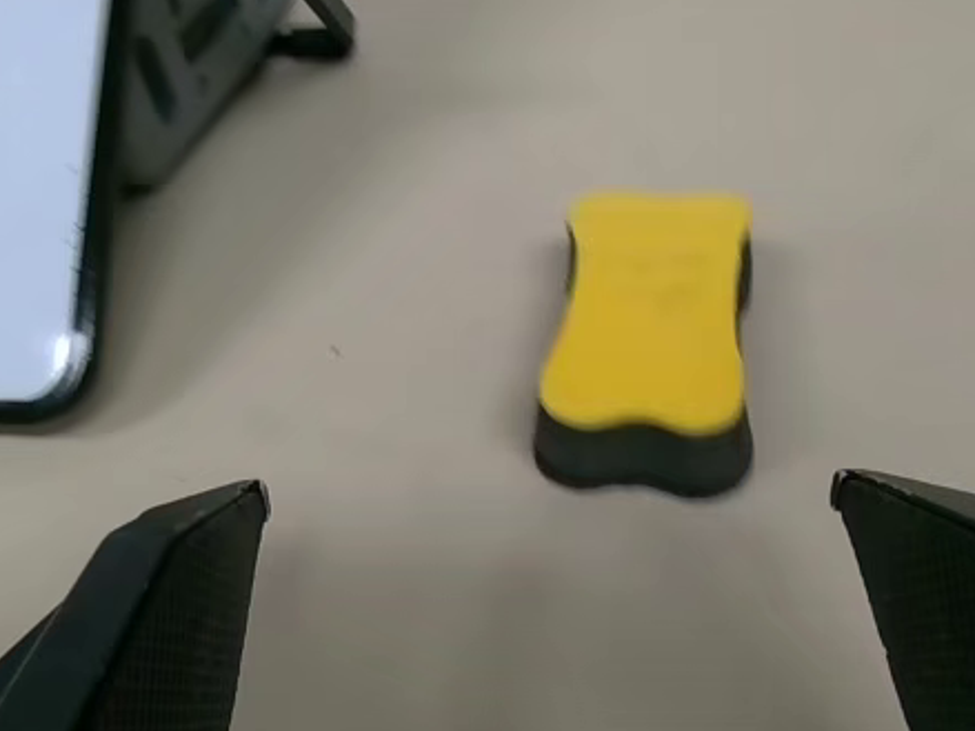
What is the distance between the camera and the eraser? 14.5 cm
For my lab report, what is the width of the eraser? 3.1 cm
